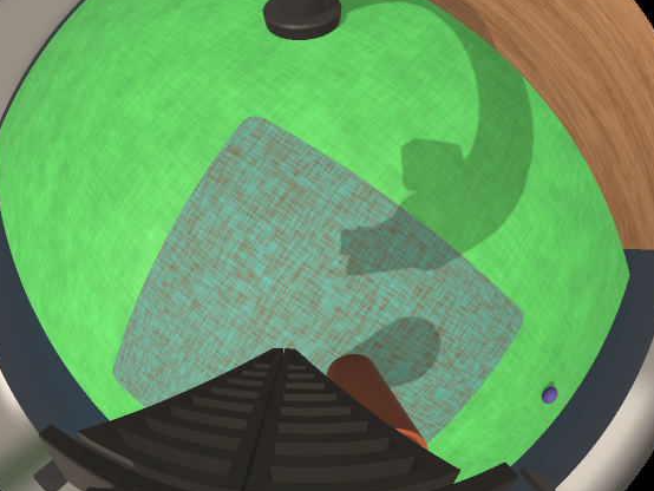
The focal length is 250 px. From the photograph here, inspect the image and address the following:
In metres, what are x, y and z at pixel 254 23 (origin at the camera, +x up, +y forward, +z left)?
(0.266, 0.205, 0.082)

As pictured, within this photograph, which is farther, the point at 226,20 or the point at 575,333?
the point at 575,333

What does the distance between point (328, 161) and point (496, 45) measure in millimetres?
382

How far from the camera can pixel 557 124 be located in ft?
0.711

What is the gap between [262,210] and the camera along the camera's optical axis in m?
0.210

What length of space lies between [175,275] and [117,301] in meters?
0.099

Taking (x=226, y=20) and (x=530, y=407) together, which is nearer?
(x=226, y=20)

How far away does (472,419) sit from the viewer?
0.730 feet

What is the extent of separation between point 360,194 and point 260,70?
0.168 meters

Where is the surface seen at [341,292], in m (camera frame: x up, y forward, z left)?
(-0.040, 0.213, -0.013)

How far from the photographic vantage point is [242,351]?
0.212 meters

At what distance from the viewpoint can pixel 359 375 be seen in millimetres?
167

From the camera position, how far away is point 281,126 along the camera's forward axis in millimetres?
210

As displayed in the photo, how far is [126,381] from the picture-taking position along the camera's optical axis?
0.210m

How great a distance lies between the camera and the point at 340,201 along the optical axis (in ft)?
0.692

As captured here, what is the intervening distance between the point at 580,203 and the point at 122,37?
0.740 metres
